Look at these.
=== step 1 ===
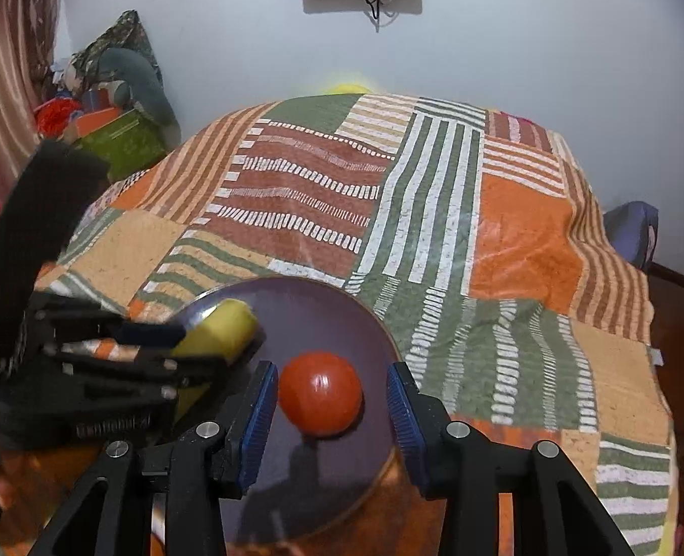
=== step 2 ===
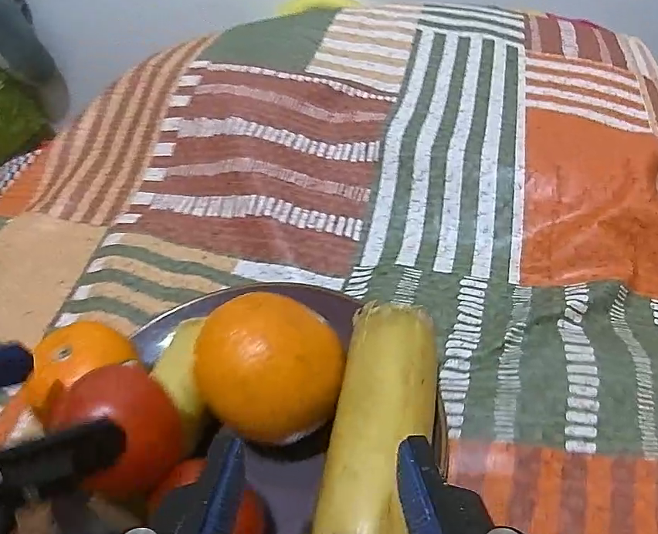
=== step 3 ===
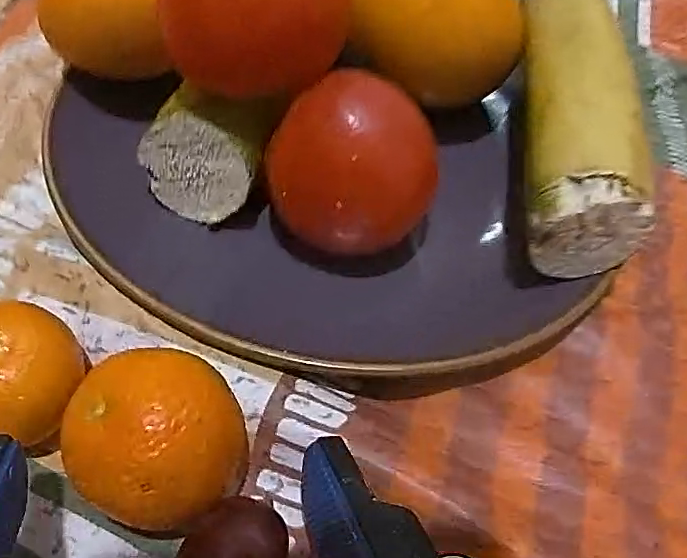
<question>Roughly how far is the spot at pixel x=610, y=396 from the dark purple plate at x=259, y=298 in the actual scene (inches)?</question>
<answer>3.8</answer>
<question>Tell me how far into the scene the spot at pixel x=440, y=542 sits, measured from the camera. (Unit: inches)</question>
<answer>4.8</answer>
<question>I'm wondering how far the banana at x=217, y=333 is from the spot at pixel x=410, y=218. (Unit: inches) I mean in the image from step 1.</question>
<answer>8.3</answer>
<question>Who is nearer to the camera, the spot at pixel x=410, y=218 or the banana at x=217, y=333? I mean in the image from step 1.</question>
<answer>banana at x=217, y=333</answer>
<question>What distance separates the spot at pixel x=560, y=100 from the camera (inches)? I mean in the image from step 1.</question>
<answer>30.8</answer>
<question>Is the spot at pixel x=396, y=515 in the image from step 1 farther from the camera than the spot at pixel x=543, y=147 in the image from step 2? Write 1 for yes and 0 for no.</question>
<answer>0</answer>
